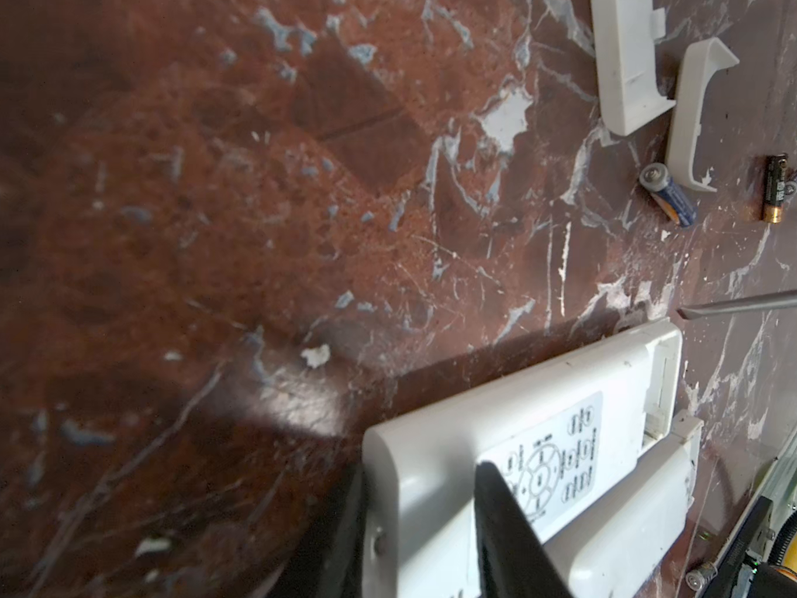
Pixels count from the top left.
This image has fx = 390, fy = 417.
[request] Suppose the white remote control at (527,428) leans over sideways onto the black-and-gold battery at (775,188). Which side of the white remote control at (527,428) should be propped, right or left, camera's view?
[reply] Right.
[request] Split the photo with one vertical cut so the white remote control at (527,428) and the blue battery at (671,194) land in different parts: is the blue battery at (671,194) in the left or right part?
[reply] Right.
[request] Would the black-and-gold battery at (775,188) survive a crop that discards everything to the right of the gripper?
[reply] No.
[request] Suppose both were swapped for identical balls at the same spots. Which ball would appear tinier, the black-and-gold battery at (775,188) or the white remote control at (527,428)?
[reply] The black-and-gold battery.
